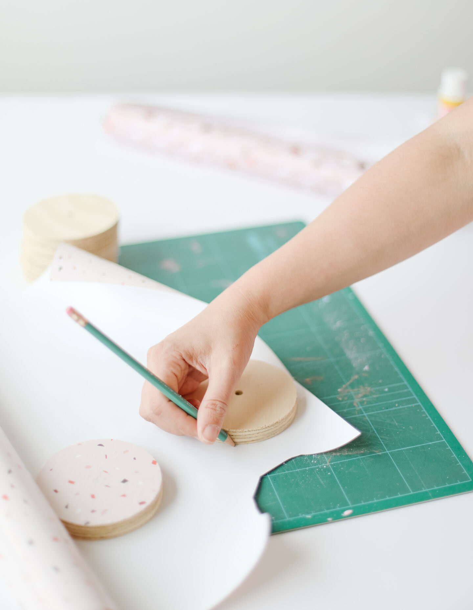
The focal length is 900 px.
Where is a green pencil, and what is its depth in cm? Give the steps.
Pixel: (142, 370)
Opposite edges: (66, 309), (233, 444)
Size in pixels = √((233 - 66)² + (444 - 309)²) = 215 px
Actual size ≈ 17.6 cm
Depth = focal length · actual size / size in pixels = 900 · 17.6 / 215 = 73.7 cm
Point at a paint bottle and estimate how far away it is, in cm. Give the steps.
Pixel: (451, 90)
Opposite edges: (440, 117), (459, 68)
Size in pixels = √((459 - 440)² + (117 - 68)²) = 53 px
Actual size ≈ 6.8 cm
Depth = focal length · actual size / size in pixels = 900 · 6.8 / 53 = 115.5 cm
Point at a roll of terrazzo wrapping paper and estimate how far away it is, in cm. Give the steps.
Pixel: (233, 148)
Opposite edges: (106, 117), (357, 177)
Size in pixels = √((357 - 106)² + (177 - 117)²) = 258 px
Actual size ≈ 34.8 cm
Depth = focal length · actual size / size in pixels = 900 · 34.8 / 258 = 121.4 cm
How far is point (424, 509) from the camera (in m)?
0.727
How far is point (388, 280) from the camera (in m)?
0.998
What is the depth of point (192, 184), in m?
1.203
